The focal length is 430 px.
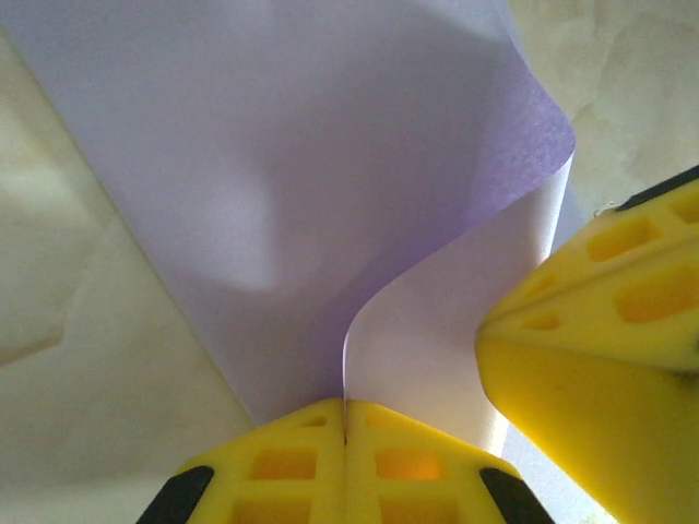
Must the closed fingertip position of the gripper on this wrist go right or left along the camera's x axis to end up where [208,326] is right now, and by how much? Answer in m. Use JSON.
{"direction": "left", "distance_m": 0.027}

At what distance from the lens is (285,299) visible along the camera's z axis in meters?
0.09

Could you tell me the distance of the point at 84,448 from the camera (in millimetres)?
78

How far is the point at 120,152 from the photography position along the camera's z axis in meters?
0.08

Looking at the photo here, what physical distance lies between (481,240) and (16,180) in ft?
0.31

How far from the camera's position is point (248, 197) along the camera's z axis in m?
0.08

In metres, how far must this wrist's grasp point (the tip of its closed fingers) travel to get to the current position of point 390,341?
0.02

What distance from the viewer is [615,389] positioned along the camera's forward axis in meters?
0.05

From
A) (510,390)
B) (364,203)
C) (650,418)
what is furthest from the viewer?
(364,203)

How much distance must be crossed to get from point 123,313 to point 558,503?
0.416ft

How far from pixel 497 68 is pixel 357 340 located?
7.3 cm

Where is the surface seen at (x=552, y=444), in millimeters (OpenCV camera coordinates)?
(32, 28, 65)

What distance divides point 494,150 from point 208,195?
6.8 cm

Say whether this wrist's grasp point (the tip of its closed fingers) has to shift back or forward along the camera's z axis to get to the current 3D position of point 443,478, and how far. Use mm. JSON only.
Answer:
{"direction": "back", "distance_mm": 29}

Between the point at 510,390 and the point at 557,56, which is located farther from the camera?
the point at 557,56

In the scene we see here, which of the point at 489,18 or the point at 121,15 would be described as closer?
the point at 121,15

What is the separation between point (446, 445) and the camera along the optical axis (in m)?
0.07

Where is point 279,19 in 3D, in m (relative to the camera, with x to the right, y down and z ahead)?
(-0.012, -0.048, 0.083)

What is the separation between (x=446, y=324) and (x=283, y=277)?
0.132 ft

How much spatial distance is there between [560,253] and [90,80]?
90 millimetres

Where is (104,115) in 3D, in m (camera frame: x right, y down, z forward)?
(-0.042, -0.026, 0.074)

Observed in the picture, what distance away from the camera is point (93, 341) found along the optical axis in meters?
0.08

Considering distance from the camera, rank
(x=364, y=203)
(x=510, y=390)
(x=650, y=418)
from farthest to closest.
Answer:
(x=364, y=203) → (x=510, y=390) → (x=650, y=418)

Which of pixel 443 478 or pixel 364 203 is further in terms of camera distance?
pixel 364 203

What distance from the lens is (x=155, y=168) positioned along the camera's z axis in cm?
7.8

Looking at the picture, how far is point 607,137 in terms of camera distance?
11.7 cm

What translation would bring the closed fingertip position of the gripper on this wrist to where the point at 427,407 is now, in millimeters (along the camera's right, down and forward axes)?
(19, -1, 8)
